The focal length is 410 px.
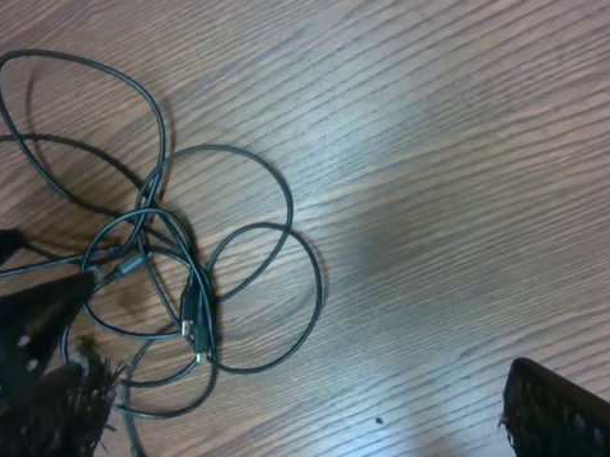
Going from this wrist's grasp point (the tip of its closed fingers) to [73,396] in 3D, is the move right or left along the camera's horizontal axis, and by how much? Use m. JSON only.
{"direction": "left", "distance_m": 0.046}

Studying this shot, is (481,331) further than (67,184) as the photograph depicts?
No

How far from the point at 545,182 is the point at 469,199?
57 mm

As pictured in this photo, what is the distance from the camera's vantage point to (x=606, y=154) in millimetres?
298

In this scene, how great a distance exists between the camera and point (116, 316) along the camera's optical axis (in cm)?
36.7

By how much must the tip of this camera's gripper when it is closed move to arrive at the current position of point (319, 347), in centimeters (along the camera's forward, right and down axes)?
(25.2, 1.1, 6.6)

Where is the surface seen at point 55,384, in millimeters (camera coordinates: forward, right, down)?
(78, -47, 29)

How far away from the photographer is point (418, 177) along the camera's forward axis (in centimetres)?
31.8

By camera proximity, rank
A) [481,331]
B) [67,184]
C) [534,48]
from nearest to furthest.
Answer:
1. [534,48]
2. [481,331]
3. [67,184]

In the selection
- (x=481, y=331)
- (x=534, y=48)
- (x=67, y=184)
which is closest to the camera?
(x=534, y=48)

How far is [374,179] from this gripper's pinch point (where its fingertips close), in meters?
0.245

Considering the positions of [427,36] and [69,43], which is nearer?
[427,36]

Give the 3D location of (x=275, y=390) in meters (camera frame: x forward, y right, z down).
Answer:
(0.358, -0.026, 0.140)

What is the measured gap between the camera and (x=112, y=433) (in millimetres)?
384

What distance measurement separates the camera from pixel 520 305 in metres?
0.321

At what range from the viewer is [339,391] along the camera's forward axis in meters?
0.351

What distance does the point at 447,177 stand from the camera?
1.033ft

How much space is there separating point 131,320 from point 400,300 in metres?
0.234

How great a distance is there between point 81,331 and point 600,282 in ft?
1.433

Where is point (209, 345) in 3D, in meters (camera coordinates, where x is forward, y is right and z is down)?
(0.354, -0.082, 0.100)

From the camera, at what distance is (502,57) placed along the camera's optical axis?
298mm

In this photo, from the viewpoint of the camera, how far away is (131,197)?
350 millimetres

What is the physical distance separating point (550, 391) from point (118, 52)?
36.9 cm

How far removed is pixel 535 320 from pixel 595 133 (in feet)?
0.488

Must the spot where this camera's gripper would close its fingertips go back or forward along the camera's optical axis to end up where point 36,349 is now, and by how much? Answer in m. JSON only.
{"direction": "forward", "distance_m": 0.154}

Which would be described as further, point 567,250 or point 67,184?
point 67,184

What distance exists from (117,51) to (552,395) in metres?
0.370
